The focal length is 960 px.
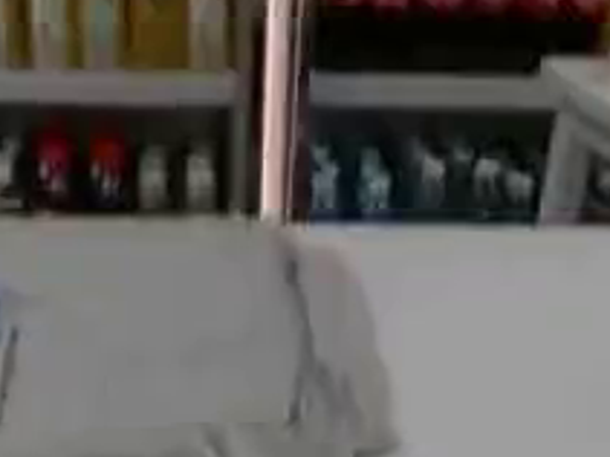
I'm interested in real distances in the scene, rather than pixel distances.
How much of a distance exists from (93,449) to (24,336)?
11.2 centimetres

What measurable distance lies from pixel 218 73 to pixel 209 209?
0.653 ft

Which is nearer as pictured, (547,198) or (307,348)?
(307,348)

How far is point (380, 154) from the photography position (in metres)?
1.565

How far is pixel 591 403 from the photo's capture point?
18.03 inches

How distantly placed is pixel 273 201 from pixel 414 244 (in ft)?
2.288

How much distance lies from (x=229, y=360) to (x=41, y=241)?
0.184m

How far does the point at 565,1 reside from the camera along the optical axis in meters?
1.400

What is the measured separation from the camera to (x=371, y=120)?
63.24 inches

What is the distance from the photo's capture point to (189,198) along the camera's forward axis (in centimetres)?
141.8

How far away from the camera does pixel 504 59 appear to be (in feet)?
4.711

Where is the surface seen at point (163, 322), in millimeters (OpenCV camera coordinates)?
(-76, 50, 501)

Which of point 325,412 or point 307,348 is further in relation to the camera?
point 307,348

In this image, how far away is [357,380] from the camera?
0.460 metres

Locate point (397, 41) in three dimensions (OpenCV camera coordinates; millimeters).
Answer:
(128, -262, 1413)

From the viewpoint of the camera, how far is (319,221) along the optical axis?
1433 millimetres

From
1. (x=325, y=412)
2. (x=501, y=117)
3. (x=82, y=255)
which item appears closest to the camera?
(x=325, y=412)

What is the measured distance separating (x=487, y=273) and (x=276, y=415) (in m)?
0.218

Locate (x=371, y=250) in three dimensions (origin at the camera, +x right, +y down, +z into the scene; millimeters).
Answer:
(41, 15, 614)

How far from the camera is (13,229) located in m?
0.601

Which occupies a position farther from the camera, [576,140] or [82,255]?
[576,140]

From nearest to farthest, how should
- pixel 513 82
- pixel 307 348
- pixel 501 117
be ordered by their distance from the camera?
pixel 307 348
pixel 513 82
pixel 501 117

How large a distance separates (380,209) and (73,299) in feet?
3.116
